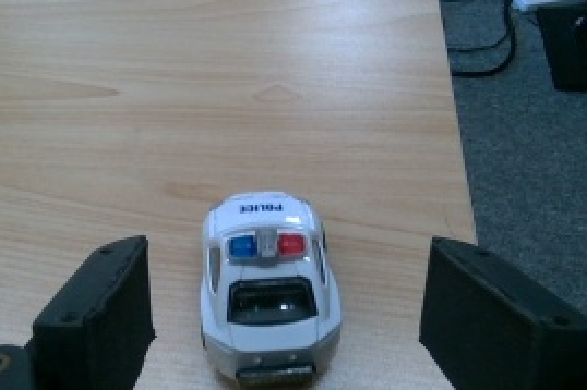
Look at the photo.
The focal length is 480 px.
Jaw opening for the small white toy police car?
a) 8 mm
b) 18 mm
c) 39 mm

c

